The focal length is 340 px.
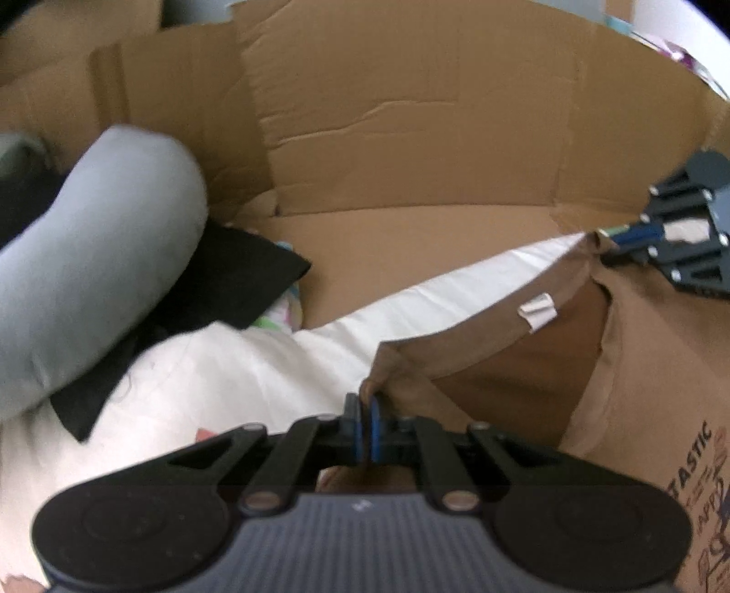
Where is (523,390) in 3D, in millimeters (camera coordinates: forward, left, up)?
(167, -88, -41)

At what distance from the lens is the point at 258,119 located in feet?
0.805

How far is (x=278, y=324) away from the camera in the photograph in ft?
0.713

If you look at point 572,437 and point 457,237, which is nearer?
point 572,437

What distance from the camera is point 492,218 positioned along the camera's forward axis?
0.313 m

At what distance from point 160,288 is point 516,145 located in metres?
0.317

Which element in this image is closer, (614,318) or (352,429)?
(352,429)

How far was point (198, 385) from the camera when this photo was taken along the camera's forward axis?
0.135m

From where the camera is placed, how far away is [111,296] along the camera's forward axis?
0.127 metres

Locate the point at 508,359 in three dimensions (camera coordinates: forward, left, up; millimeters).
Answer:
(179, -84, -25)

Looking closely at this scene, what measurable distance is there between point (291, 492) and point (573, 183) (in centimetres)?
38.2

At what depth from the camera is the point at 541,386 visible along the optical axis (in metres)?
0.168

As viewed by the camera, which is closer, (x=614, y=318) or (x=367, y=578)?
(x=367, y=578)

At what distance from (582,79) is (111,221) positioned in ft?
1.234

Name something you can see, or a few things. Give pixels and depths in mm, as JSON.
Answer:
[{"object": "brown T-shirt", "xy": [648, 365], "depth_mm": 167}, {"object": "grey neck pillow", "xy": [91, 274], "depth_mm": 118}, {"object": "white label", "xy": [539, 310], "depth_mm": 200}, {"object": "white sheet", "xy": [237, 374], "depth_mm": 146}]

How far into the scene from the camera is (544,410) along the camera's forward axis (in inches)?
6.30

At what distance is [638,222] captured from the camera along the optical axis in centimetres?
19.1

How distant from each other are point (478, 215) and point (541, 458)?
289 millimetres
